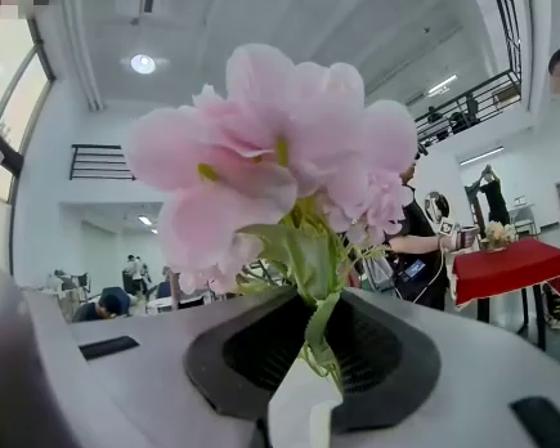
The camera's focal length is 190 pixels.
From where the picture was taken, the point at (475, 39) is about 219.6 cm away.
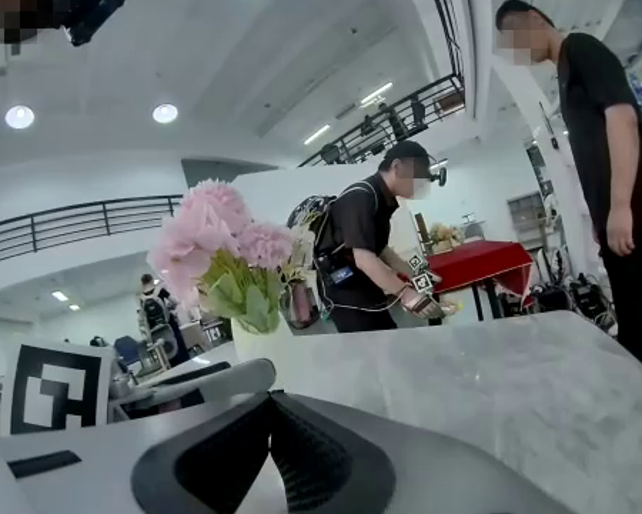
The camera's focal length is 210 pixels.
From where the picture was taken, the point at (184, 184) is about 463.4 cm away.
